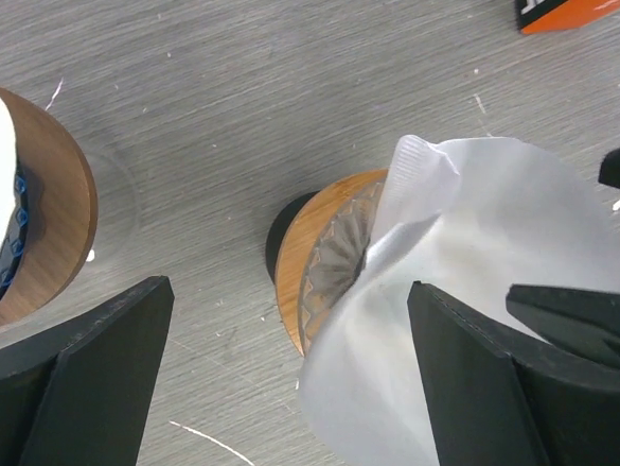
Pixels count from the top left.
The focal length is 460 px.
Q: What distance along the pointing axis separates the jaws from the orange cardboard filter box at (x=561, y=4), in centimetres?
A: about 23.5 cm
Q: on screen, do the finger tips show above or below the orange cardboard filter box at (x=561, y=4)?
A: below
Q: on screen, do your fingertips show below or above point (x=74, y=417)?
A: above
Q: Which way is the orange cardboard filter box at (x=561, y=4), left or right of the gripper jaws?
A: right
